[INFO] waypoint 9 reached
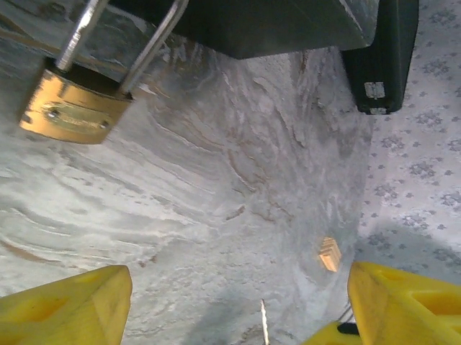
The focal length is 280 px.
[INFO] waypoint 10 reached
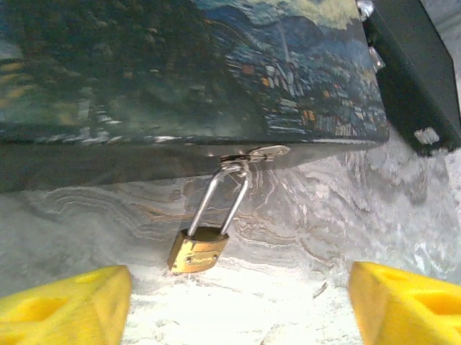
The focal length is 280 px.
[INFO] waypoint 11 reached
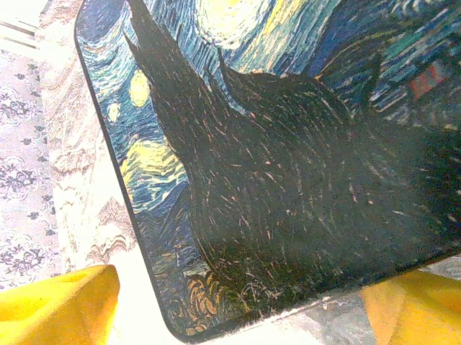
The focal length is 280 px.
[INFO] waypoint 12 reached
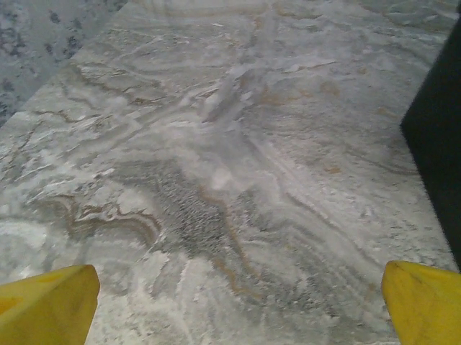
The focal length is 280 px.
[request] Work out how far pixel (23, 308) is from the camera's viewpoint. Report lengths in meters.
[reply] around 0.064 meters
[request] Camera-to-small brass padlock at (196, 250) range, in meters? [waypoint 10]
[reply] around 0.155 meters
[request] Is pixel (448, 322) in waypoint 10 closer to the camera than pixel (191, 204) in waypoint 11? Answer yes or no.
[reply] yes
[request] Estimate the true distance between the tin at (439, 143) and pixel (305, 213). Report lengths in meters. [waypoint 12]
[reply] around 0.076 meters
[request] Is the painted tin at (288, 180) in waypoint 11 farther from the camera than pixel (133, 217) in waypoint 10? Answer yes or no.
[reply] no
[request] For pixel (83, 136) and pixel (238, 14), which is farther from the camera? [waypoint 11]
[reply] pixel (83, 136)
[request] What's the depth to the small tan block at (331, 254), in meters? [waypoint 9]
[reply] around 0.410 meters
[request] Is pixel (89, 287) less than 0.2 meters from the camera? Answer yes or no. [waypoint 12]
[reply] yes
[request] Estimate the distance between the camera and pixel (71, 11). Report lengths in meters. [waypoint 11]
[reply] around 0.358 meters
